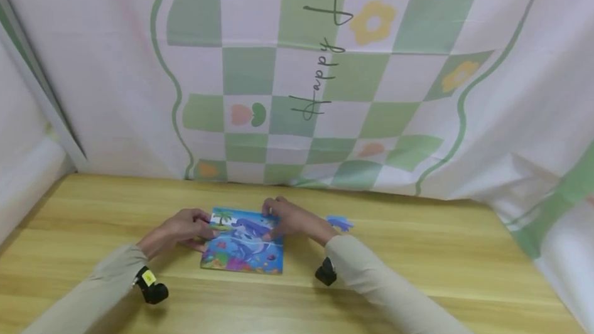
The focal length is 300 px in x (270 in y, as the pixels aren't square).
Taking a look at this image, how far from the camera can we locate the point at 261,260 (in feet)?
1.78

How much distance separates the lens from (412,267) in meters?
0.59

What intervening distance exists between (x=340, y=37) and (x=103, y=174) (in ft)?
2.02

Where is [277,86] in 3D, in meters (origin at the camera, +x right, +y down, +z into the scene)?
(-0.035, -0.152, 0.518)

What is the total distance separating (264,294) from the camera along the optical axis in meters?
0.49

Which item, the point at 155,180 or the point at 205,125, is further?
the point at 155,180

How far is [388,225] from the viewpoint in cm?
67.0

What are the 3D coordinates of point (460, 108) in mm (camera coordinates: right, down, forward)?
(278, -112, 576)

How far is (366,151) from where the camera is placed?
2.081ft

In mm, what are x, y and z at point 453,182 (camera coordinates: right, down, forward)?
(321, 37, 687)

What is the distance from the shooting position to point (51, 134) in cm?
56.7

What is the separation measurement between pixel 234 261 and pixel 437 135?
45.3 cm

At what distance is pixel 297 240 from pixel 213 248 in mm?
160

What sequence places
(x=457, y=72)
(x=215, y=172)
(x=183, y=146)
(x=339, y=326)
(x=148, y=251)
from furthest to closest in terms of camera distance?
(x=215, y=172) → (x=183, y=146) → (x=457, y=72) → (x=339, y=326) → (x=148, y=251)

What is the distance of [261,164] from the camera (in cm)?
64.5

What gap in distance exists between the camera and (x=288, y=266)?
1.779 ft

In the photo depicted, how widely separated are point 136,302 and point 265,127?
0.40m

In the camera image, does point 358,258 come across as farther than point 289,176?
No

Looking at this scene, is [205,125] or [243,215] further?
[243,215]

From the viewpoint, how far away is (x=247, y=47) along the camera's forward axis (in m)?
0.46

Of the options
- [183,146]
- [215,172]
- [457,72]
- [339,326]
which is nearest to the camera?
[339,326]

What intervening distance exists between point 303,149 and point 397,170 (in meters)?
0.20

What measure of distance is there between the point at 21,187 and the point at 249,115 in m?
0.45
